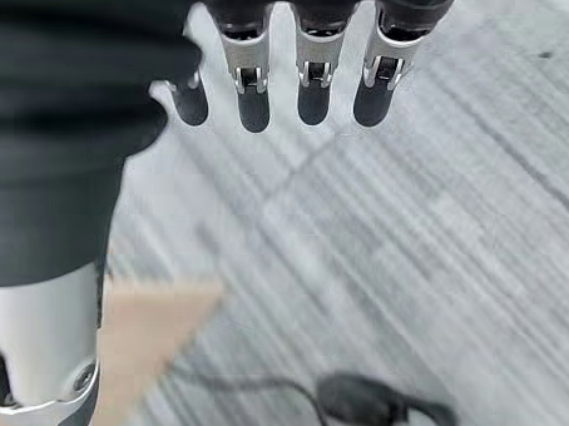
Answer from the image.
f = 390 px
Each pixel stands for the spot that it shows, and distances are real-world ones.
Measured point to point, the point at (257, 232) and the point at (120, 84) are 613 millimeters apart.
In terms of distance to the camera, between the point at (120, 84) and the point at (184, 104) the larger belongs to the point at (184, 104).
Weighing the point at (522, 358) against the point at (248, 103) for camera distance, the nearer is the point at (248, 103).
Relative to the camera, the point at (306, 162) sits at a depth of 675 millimeters.
